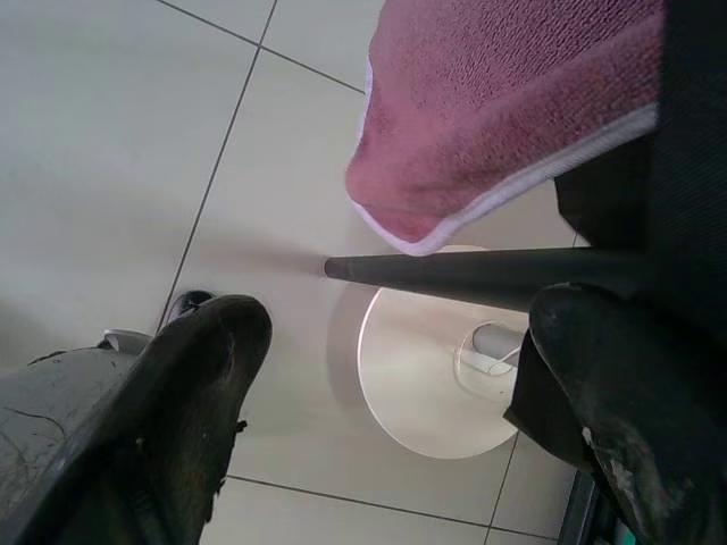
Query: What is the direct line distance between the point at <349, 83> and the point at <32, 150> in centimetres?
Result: roughly 44.4 cm
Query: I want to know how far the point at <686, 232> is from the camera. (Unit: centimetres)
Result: roughly 7.3 cm
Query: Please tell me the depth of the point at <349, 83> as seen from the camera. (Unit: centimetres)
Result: roughly 71.7 cm
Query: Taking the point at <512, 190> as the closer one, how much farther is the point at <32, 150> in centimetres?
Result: roughly 45.9 cm
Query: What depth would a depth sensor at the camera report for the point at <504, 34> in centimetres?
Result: roughly 11.3 cm
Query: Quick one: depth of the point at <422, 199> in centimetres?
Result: roughly 19.4 cm
